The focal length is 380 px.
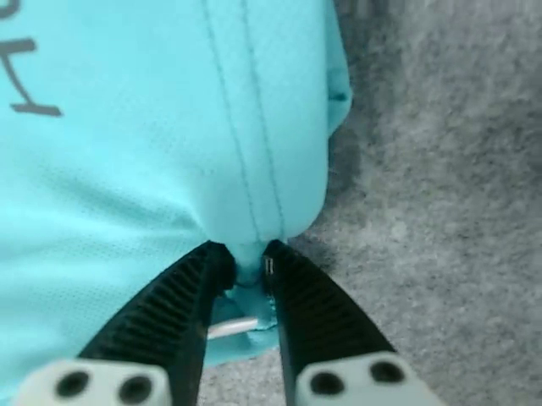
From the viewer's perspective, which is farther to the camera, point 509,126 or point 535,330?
point 535,330

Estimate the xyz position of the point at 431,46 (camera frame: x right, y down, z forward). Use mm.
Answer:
(39, -36, 92)

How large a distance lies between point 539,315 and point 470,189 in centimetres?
6.2

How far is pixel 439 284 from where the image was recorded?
130mm

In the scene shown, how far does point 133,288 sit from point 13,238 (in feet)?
0.134

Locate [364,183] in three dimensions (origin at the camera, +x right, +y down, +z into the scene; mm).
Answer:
(29, -4, 112)

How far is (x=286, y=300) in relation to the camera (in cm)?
10.1

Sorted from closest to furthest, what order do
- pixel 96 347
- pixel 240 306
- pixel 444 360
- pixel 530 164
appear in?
pixel 96 347 < pixel 530 164 < pixel 240 306 < pixel 444 360

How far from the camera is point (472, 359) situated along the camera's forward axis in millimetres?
148

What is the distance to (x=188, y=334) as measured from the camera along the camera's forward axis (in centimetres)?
8.9

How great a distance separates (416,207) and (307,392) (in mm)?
66

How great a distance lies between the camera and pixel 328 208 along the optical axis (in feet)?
0.384

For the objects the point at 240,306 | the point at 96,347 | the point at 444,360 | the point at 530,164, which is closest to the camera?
the point at 96,347

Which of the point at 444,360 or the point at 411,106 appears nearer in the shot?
the point at 411,106

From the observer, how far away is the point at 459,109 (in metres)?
0.100

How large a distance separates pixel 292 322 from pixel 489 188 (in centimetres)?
6.9

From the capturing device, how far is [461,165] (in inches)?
4.22

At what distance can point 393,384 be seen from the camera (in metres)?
0.074

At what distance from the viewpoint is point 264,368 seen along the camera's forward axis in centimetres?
15.7

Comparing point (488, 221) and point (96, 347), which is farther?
point (488, 221)

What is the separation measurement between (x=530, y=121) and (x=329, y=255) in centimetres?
6.7

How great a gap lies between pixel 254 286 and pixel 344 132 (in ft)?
0.185

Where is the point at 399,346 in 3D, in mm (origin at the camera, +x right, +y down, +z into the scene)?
(50, 56, 147)
